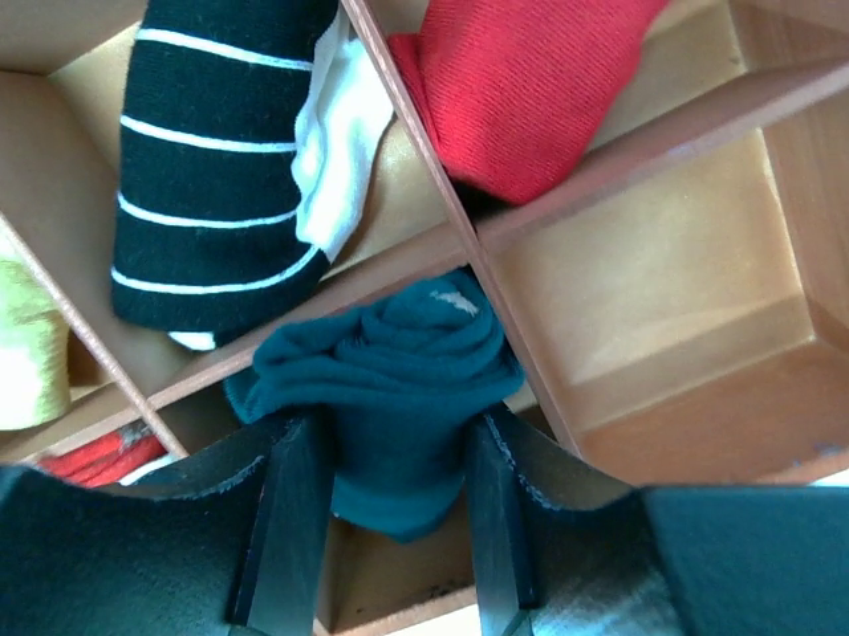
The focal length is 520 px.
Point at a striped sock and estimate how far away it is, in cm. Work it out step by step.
Location: (216, 252)
Edge pixels: (122, 166), (366, 179)
Size in pixels = √((366 − 122)² + (179 − 166)²) = 244 px
Real size ≈ 5.5 cm
Depth = focal length × real size / size in pixels = 520 × 5.5 / 244 = 11.7 cm
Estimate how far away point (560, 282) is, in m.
0.15
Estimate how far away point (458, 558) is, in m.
0.15
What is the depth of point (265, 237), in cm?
11.7
